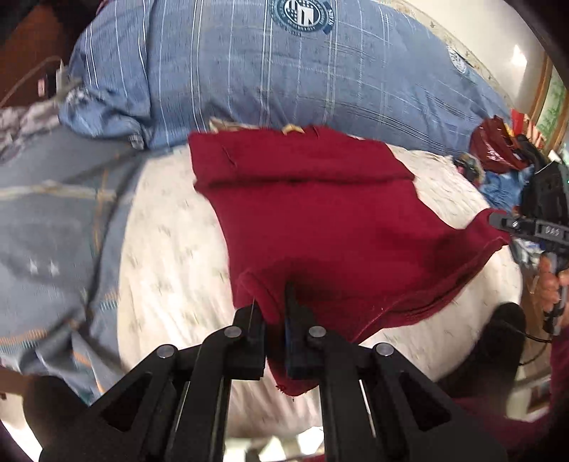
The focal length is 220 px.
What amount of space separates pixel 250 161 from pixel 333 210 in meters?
0.134

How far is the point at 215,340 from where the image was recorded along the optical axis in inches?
2.87

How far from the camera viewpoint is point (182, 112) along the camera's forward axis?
383mm

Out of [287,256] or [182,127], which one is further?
[182,127]

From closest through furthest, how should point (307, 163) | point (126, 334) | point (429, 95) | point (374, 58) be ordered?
1. point (126, 334)
2. point (307, 163)
3. point (374, 58)
4. point (429, 95)

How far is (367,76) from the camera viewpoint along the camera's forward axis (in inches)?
15.96

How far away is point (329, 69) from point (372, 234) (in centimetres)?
40.1

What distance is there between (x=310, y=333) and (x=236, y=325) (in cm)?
3.2

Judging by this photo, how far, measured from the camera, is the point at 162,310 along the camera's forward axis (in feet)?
0.601

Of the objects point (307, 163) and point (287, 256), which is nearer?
point (287, 256)

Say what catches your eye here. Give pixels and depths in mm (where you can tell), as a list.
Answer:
- round navy-and-white crest (302, 14)
- dark red knitted garment (320, 213): 268 mm
- big blue plaid quilt (284, 71): 378 mm

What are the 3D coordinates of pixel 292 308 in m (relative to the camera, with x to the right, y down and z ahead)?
(0.009, 0.036, 0.099)

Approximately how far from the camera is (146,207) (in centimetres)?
27.6

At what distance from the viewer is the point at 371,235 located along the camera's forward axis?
25.6cm

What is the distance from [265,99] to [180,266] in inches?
14.82

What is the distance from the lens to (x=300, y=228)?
0.247 m

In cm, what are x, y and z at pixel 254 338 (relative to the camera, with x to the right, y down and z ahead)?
(-0.8, 4.2, 8.0)

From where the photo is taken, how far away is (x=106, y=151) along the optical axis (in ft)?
0.935
